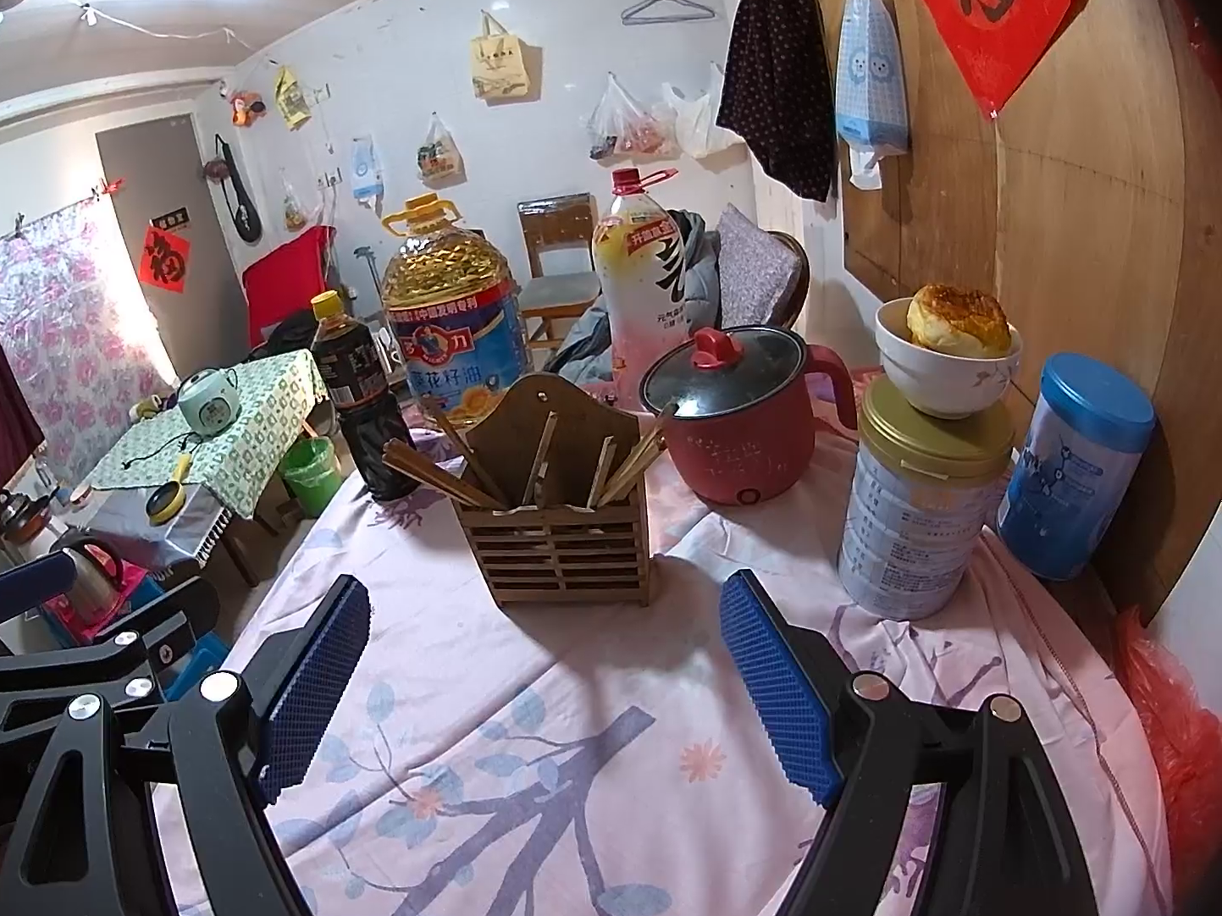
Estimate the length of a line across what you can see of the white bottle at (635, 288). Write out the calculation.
True size ≈ 9.1 cm
Edges: (603, 292), (682, 284)
Size in the image = √((682 - 603)² + (292 - 284)²) = 79 px
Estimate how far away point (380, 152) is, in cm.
233.7
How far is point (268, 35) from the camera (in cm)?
185.2
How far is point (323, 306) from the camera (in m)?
0.538
